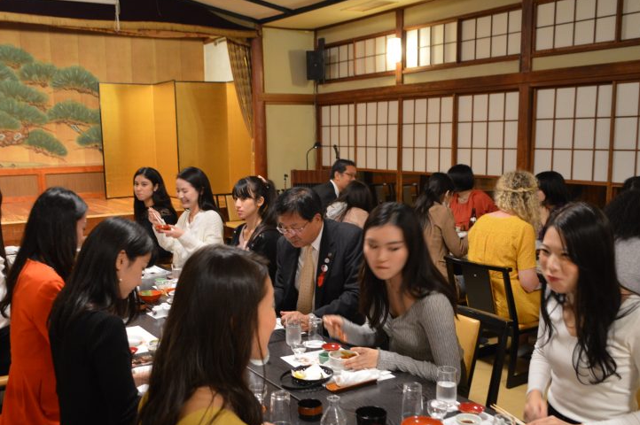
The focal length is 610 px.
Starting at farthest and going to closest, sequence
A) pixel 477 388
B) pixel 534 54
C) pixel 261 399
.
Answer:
pixel 534 54, pixel 477 388, pixel 261 399

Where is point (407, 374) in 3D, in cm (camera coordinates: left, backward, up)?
(-31, -219, -59)

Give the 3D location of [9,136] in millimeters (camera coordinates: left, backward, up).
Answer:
(4813, -9384, 1173)

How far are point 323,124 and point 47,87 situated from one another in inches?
173

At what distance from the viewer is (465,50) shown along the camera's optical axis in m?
6.70

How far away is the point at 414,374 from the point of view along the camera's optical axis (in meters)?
2.18

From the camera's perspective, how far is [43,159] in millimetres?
9686

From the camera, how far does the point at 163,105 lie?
9779 mm

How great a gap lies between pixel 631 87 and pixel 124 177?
7.55m

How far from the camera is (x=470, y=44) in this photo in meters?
6.64

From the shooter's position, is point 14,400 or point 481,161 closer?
point 14,400

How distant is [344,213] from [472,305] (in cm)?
115

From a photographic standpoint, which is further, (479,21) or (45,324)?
(479,21)

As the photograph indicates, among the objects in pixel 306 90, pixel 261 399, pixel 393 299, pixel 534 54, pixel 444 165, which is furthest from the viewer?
pixel 306 90

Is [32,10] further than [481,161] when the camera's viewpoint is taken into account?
Yes

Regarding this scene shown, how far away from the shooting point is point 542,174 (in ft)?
15.9

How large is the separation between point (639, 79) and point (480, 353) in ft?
8.93

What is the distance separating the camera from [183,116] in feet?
29.5

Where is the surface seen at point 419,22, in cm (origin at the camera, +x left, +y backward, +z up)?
(-115, -717, 218)

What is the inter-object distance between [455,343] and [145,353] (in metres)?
1.25

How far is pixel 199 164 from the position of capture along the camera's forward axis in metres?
9.19

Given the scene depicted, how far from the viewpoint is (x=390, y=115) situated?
775cm

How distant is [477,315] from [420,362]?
1.52ft
